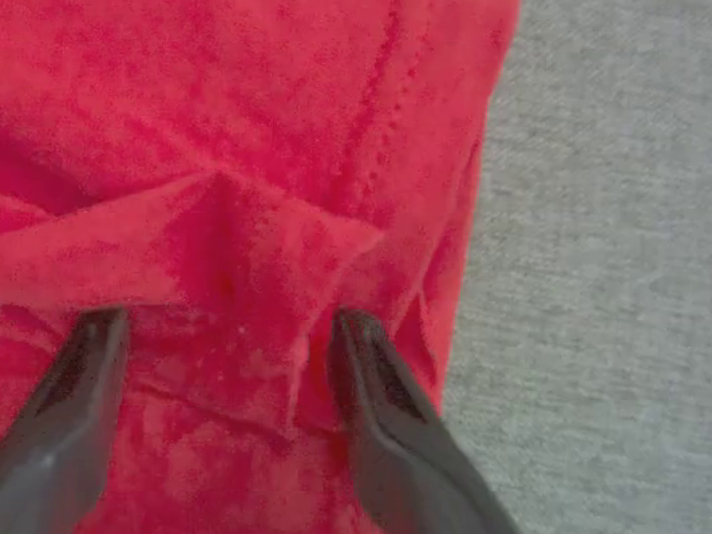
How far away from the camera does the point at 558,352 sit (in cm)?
11.0

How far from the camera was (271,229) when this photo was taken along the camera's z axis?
0.311 feet

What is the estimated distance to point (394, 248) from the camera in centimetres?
10.3

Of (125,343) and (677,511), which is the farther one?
(677,511)

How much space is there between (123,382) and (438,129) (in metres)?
0.06

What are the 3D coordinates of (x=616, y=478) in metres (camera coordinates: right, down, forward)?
(0.039, 0.032, 0.111)

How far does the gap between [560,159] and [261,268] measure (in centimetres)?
5.1

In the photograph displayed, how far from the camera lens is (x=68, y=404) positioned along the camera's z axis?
7.9cm

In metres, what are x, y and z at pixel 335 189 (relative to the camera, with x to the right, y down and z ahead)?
(-0.003, -0.012, 0.102)

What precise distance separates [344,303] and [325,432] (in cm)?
2.1

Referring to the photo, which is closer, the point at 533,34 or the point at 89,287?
the point at 89,287

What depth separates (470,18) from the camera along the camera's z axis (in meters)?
0.11

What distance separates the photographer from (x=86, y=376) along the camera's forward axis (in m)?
0.08

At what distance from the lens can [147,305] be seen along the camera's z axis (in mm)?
97

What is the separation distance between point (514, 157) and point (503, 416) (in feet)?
0.13

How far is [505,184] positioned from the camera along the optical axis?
4.35 inches

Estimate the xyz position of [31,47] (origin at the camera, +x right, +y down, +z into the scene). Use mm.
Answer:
(-48, -33, 92)

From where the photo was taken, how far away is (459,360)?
0.353ft
